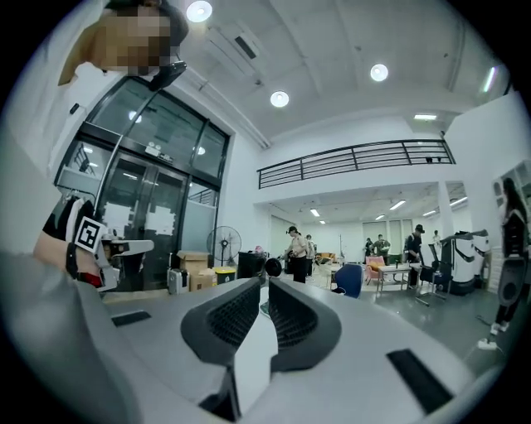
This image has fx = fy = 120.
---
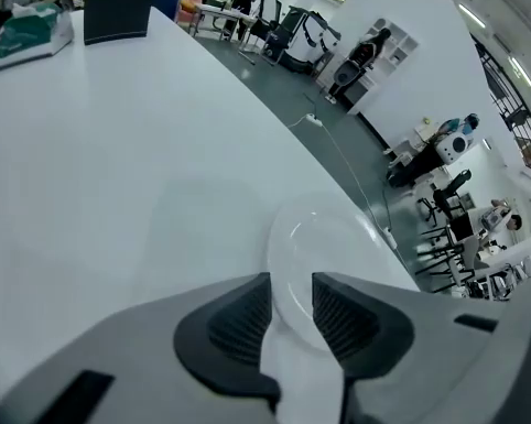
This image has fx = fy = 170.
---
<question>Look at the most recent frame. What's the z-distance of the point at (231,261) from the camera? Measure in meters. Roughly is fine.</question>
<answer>0.1 m</answer>
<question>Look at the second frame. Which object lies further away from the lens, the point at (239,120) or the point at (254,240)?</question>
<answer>The point at (239,120)</answer>
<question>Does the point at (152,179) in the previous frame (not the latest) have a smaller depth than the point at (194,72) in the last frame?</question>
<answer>No</answer>
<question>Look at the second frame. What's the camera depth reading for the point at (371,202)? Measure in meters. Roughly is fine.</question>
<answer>1.7 m</answer>
